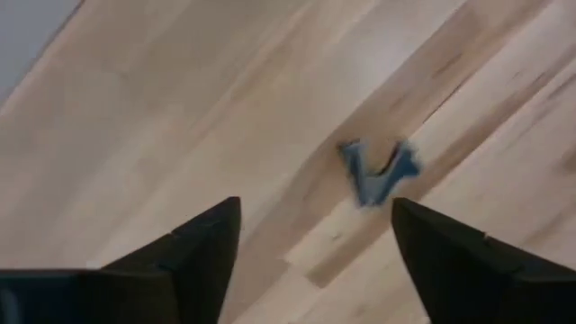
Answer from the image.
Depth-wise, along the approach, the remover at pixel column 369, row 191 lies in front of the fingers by 9.9 centimeters.
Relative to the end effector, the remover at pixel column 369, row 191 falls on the right.
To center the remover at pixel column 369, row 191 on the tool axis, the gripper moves 4.8 centimeters to the right and 3.6 centimeters down.
